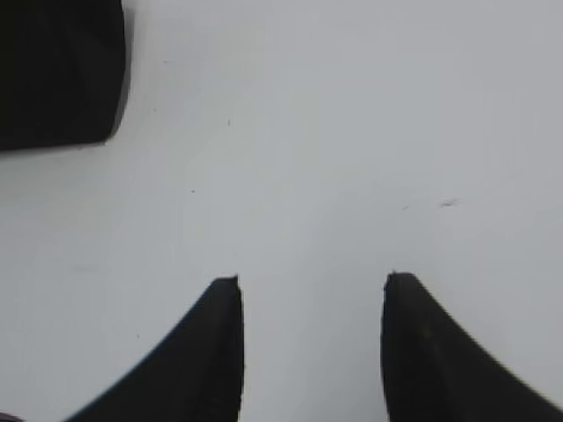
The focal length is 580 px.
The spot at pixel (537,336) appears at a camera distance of twelve inches.
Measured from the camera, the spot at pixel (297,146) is sixteen inches away.
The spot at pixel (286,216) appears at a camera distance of fourteen inches.
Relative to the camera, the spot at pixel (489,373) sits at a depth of three inches.
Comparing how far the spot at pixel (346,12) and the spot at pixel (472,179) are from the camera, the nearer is the spot at pixel (472,179).
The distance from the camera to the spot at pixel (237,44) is eighteen inches.
